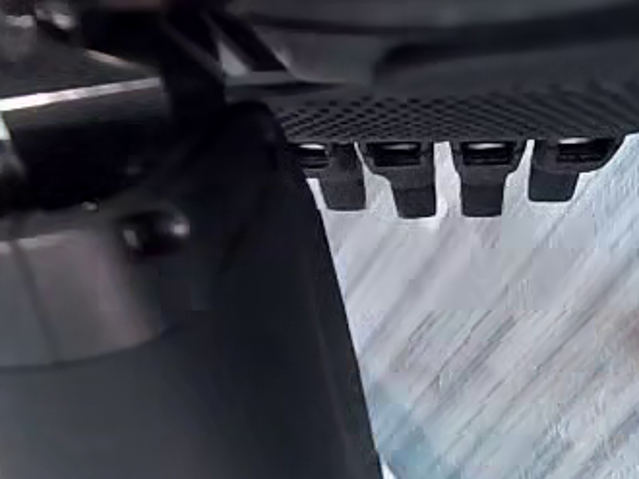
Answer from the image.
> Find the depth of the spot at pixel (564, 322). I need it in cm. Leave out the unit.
60.4
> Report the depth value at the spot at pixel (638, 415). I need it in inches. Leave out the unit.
21.8
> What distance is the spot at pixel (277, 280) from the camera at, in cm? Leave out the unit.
5.8
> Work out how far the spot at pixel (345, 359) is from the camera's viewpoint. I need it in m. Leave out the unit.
0.070
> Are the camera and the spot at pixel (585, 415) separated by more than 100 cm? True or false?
false
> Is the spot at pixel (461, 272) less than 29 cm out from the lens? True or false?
false
